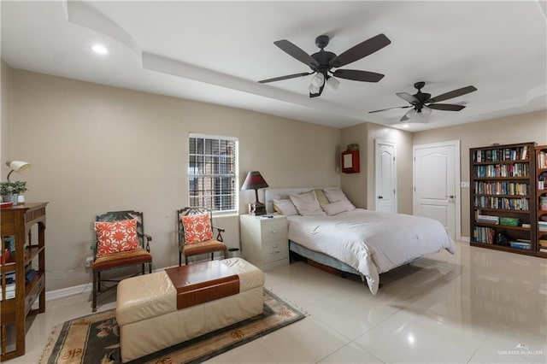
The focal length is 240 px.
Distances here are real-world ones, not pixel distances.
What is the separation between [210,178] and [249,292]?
213 centimetres

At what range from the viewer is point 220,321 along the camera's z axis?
6.71 ft

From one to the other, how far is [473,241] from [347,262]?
3747mm

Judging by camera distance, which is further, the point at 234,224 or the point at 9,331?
the point at 234,224

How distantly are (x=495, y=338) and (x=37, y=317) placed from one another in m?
4.05

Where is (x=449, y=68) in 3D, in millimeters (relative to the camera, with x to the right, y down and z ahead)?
(2142, -1381, 2932)

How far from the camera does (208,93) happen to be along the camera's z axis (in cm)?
329

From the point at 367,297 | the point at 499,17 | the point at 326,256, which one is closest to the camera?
the point at 499,17

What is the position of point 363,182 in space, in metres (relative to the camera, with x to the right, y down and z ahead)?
(1.88, 0.01, 5.00)

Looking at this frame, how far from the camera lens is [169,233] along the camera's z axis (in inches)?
132

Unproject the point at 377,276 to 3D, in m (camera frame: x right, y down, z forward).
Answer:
(1.09, 0.99, 2.51)

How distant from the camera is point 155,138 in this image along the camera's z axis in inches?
129

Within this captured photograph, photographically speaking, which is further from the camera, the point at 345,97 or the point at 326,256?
the point at 345,97

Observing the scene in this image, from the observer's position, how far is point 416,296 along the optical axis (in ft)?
8.64

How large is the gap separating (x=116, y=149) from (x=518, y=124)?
6.62m

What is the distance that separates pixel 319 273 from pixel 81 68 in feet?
12.2

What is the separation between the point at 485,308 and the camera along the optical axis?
2379mm

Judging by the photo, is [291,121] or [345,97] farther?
[291,121]

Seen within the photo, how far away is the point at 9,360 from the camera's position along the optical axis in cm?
172

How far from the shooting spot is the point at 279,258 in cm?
358

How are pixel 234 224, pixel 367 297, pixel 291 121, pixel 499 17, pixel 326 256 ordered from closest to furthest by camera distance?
1. pixel 499 17
2. pixel 367 297
3. pixel 326 256
4. pixel 234 224
5. pixel 291 121

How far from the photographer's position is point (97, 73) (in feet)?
8.77

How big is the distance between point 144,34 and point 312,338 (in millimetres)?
3049
